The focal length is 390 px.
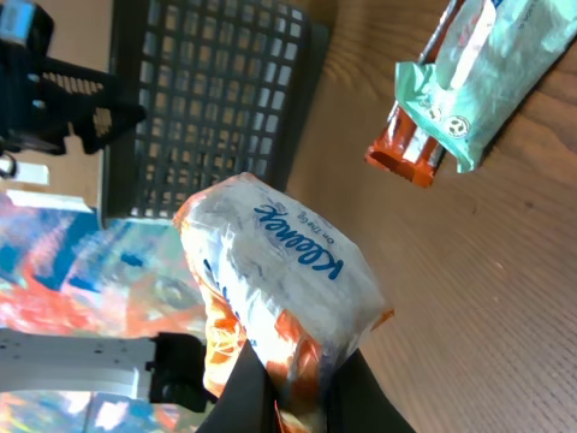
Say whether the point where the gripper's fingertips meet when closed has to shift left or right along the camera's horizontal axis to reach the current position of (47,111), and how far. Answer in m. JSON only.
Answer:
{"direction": "left", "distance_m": 0.208}

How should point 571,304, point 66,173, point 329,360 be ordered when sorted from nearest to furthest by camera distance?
1. point 329,360
2. point 571,304
3. point 66,173

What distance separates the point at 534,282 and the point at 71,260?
1104 millimetres

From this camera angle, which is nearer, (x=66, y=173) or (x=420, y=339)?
(x=420, y=339)

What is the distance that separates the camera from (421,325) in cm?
26.2

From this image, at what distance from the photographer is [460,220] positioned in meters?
0.239

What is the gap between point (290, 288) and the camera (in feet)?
0.260

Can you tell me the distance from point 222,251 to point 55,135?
35.6 cm

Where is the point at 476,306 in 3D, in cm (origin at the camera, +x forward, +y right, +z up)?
(21.8, 10.6, -5.0)

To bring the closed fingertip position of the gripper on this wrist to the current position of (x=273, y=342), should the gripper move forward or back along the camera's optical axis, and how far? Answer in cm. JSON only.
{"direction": "back", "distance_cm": 2.2}

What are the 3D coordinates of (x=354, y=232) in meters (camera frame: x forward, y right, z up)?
(0.383, 0.064, -0.016)

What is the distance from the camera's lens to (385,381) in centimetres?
29.3

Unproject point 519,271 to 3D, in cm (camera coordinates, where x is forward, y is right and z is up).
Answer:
(19.3, 11.6, -2.7)

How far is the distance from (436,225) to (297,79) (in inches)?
14.97

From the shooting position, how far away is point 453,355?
0.749 ft

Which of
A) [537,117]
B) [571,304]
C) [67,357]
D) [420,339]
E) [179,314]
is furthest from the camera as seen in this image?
[179,314]

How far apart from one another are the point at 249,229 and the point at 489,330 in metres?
0.175

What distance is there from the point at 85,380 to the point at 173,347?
0.108m

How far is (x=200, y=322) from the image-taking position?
1187mm

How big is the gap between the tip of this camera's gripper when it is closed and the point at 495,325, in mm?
155

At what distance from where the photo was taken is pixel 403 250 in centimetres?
29.5

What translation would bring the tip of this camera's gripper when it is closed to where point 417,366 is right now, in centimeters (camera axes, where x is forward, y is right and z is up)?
(16.3, 8.6, -6.5)

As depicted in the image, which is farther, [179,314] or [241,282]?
[179,314]

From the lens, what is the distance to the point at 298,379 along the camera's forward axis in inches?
2.77

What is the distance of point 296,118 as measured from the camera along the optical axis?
601mm

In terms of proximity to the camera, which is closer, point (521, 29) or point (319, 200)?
point (521, 29)

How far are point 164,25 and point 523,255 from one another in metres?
0.473
